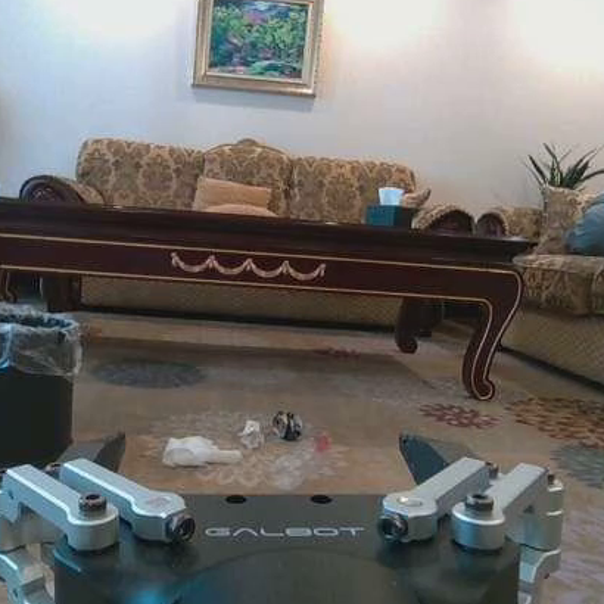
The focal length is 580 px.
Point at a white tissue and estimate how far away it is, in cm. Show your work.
Location: (187, 454)
Endpoints: (162, 452), (242, 452)
Apparent span = 242 − 162 = 80 px
True span ≈ 16.6 cm
Depth = focal length × true span ÷ apparent span = 580 × 16.6 ÷ 80 = 120.3 cm
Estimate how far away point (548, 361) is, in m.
2.276
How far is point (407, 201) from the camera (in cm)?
302.0
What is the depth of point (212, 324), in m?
2.865
